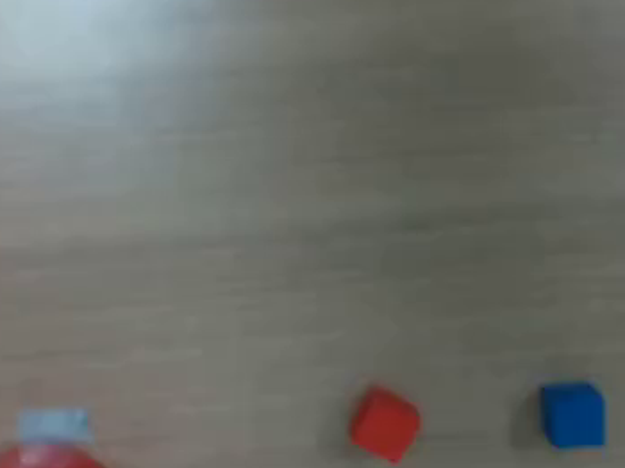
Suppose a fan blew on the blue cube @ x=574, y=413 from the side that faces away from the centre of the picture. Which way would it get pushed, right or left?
left
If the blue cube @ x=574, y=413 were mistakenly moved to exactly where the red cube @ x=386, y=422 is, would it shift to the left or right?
left
